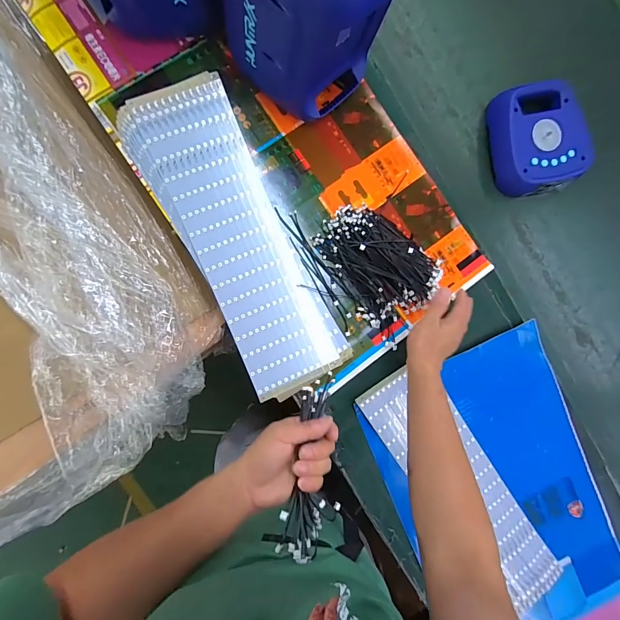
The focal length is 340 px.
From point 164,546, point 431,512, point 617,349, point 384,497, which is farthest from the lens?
point 617,349

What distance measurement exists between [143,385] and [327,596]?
0.392 meters

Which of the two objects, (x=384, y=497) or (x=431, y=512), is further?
(x=384, y=497)

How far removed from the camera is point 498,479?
0.562 metres

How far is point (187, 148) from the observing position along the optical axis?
19.02 inches

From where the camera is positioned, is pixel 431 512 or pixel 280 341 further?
pixel 280 341

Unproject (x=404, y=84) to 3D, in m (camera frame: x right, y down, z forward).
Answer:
(0.155, -0.372, 0.558)

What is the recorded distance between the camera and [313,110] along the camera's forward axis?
1.613 feet

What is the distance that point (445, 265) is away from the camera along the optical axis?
55.8 cm

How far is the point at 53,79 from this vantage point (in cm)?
54.4

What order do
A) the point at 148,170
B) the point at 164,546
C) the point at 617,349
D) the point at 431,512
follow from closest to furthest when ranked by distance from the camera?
the point at 164,546
the point at 431,512
the point at 148,170
the point at 617,349

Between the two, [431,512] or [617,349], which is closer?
[431,512]

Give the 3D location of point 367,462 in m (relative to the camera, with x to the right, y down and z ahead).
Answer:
(0.092, 0.241, 0.536)

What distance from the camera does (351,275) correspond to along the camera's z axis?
1.753 feet

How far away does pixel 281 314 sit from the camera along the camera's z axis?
1.672 ft

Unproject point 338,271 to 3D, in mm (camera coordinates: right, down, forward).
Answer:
(45, -60, 535)

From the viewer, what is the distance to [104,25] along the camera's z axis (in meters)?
0.483

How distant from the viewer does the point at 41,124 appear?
1.716ft

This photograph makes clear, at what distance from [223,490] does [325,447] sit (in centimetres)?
11.2

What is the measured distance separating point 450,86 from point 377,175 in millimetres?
198

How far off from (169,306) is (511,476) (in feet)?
2.075

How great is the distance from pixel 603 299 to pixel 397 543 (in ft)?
1.814

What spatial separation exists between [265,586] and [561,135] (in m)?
0.727
